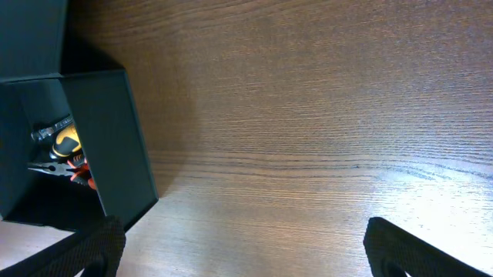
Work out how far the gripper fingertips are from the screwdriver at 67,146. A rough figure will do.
33 centimetres

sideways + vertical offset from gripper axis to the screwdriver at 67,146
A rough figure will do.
left by 23 centimetres and down by 7 centimetres

